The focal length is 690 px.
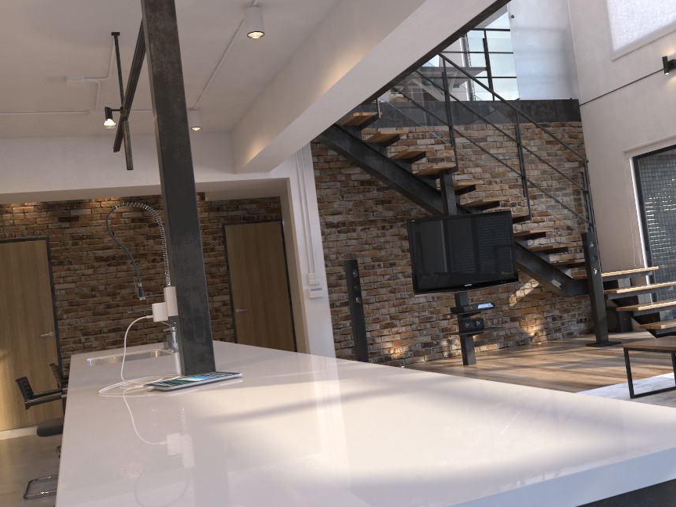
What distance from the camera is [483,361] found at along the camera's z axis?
23.6 feet

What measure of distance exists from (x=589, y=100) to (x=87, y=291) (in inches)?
258

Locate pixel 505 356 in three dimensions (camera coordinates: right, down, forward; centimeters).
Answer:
(178, 109, 735)

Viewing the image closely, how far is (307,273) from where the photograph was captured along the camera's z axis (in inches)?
289

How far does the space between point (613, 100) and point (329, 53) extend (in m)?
5.11

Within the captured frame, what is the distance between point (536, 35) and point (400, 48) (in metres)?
5.37

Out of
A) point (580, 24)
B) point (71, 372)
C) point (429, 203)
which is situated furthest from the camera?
point (580, 24)

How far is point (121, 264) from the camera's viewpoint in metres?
8.36

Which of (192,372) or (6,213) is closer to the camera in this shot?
(192,372)

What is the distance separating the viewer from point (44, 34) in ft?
13.8

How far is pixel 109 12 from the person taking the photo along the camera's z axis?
402 centimetres

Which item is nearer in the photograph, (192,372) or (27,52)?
(192,372)

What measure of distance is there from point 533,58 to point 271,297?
14.6 feet

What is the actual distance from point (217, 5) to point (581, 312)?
620 centimetres

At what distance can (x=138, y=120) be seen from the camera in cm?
633

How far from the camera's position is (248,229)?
894 cm

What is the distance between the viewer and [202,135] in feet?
23.2

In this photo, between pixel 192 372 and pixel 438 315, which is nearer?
pixel 192 372

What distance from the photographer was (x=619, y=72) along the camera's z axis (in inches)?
321

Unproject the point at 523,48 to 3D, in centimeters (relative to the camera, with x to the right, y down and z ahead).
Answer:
(228, -251, 851)

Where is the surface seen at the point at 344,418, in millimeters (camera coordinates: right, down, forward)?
(12, 285, 1201)

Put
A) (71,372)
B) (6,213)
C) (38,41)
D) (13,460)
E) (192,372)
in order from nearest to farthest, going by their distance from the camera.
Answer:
(192,372) < (71,372) < (38,41) < (13,460) < (6,213)

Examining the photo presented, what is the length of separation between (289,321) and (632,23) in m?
5.43
